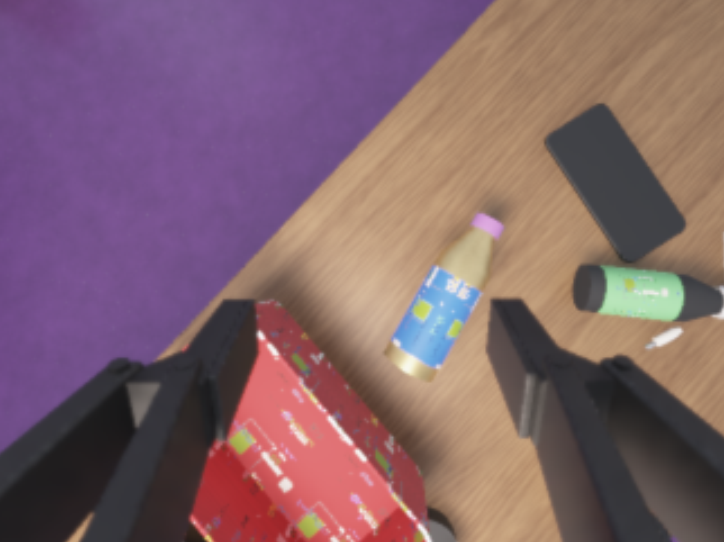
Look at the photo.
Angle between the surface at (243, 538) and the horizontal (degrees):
90
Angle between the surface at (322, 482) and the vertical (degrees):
90
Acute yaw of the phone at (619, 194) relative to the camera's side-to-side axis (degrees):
58
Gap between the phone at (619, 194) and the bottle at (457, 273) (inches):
4
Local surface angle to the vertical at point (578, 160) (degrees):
90
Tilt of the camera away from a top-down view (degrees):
5
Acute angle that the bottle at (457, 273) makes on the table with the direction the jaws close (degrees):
60
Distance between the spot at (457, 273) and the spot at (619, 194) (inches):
8
